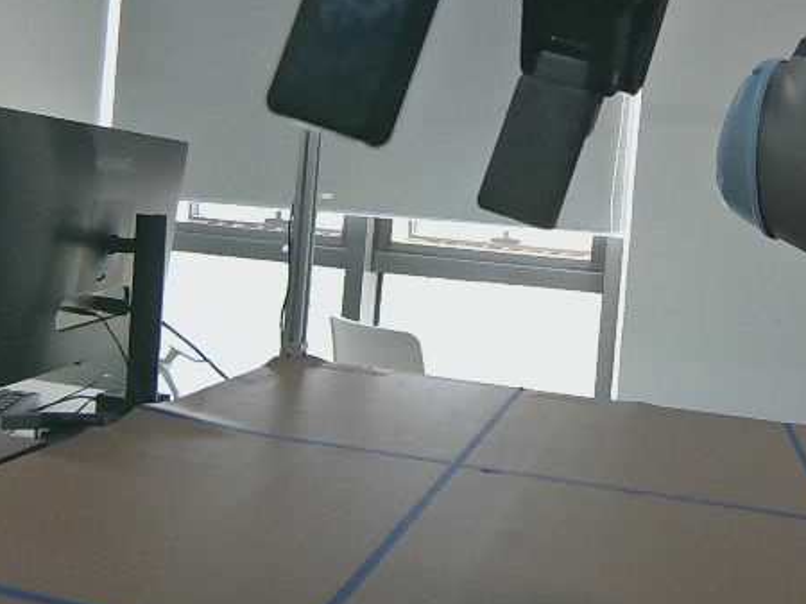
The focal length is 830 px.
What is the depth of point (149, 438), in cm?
90.2
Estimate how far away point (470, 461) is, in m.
0.923
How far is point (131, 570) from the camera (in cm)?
60.9
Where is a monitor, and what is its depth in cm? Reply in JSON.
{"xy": [56, 189], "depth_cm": 100.7}
